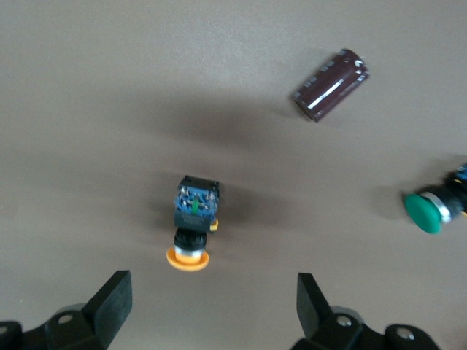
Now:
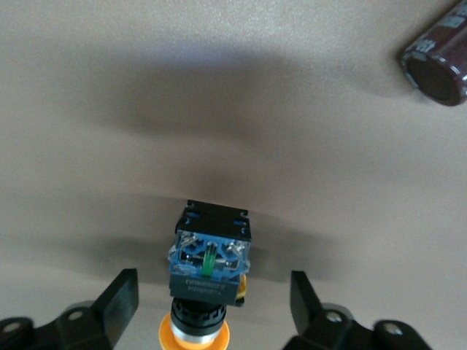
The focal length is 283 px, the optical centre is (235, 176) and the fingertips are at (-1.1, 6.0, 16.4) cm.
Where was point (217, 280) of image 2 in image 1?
[199, 216]
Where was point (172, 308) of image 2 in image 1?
[175, 237]
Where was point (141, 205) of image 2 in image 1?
[159, 178]
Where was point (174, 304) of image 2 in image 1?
[176, 234]
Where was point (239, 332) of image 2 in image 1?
[217, 265]
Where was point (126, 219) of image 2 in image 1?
[150, 186]
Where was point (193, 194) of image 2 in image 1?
[188, 171]
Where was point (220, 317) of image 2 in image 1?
[202, 241]
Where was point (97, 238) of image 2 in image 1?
[133, 198]
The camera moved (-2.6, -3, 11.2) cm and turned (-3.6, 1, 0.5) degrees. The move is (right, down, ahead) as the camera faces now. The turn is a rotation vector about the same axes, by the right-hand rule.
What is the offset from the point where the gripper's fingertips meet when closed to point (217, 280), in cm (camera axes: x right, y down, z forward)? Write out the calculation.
In image 1: (199, 216)
Lens distortion: small
Corrected for the turn = (199, 216) rotated by (3.6, -1, -0.5) degrees = (195, 198)
Disparity in y = 198 - 280 = -82 px
Pixels from centre = 198 - 176 = 22 px
Depth = (focal length * move down - pixels from centre * move ahead) / disparity = (283 * (-3) - 22 * 11.2) / (-82) = (-849 - 246.4) / (-82) = -1095.4 / (-82) = 13.4 cm
Right of the camera = (x - centre x) * depth / focal length = (217 - 235) * 13.4 / 283 = -0.9 cm
Down from the camera = (y - centre y) * depth / focal length = (280 - 176) * 13.4 / 283 = 4.9 cm
Offset = (right, down, depth) - fingertips = (-0.9, 4.9, 13.4) - (-1.1, 6.0, 16.4) = (0.2, -1.1, -3.0) cm
Would closing now pinch that exact spot? maybe
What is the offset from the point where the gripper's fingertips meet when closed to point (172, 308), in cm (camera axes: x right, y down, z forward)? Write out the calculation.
In image 1: (175, 237)
Lens distortion: small
Corrected for the turn = (175, 237) rotated by (3.6, -1, -0.5) degrees = (171, 219)
Disparity in y = 219 - 308 = -89 px
Pixels from centre = 219 - 176 = 43 px
Depth = (focal length * move down - pixels from centre * move ahead) / disparity = (283 * (-3) - 43 * 11.2) / (-89) = (-849 - 481.6) / (-89) = -1330.6 / (-89) = 15.0 cm
Right of the camera = (x - centre x) * depth / focal length = (172 - 235) * 15.0 / 283 = -3.3 cm
Down from the camera = (y - centre y) * depth / focal length = (308 - 176) * 15.0 / 283 = 7.0 cm
Offset = (right, down, depth) - fingertips = (-3.3, 7.0, 15.0) - (-1.1, 6.0, 16.4) = (-2.2, 1.0, -1.4) cm
Would closing now pinch that exact spot? maybe
